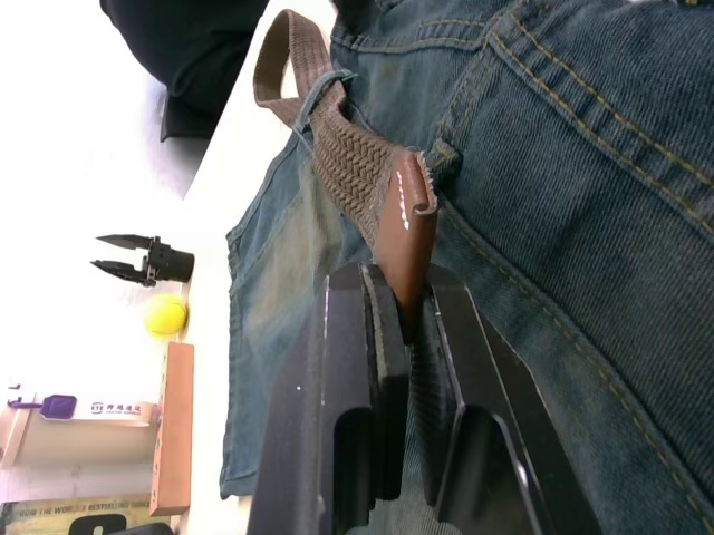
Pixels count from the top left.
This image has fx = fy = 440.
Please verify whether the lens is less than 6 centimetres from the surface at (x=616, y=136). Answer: no
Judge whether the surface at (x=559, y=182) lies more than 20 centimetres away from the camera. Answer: no
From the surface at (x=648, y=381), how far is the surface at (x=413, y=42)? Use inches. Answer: 8
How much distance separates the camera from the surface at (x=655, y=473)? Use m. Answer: 0.09
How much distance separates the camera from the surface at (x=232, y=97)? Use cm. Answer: 73
